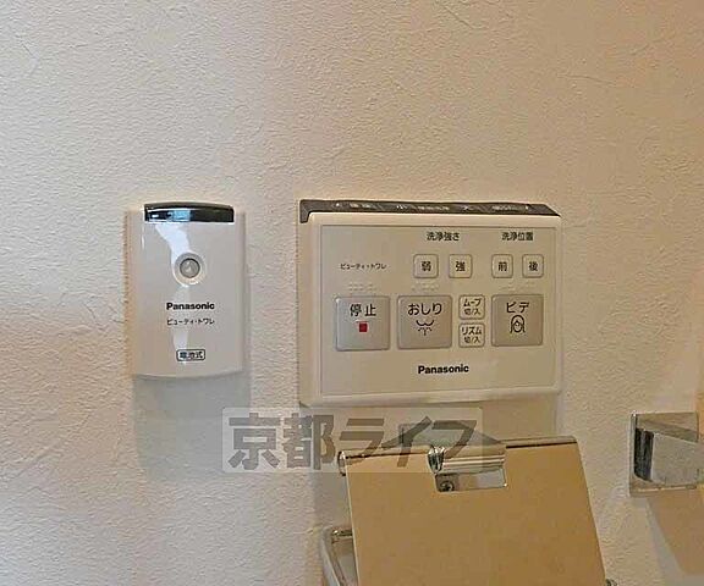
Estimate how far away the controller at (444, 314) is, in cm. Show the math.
Endpoints: (298, 302), (560, 302)
True size ~ 16.0 cm
Size in pixels = 560 - 298 = 262 px
Focal length ~ 740 px
Depth = focal length * true size / size in pixels = 740 * 16.0 / 262 = 45.2 cm
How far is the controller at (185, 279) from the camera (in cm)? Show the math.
Endpoints: (185, 202), (185, 378)
True size ~ 10.2 cm
Size in pixels = 378 - 202 = 176 px
Depth = focal length * true size / size in pixels = 740 * 10.2 / 176 = 42.9 cm
